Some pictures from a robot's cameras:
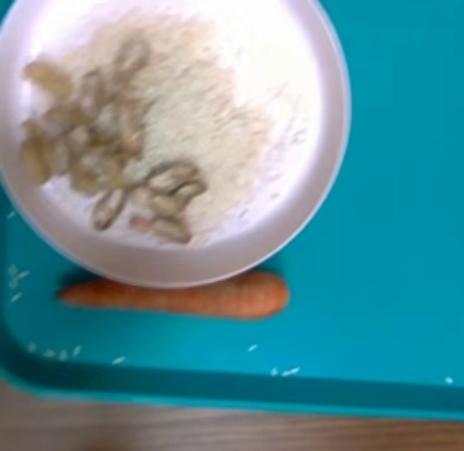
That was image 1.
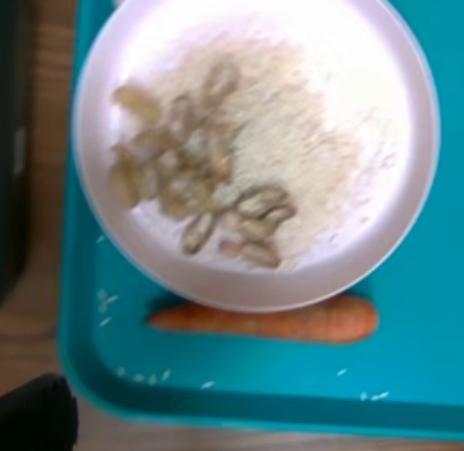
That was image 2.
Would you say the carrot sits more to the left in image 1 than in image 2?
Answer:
yes
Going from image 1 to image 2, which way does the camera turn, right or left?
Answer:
left
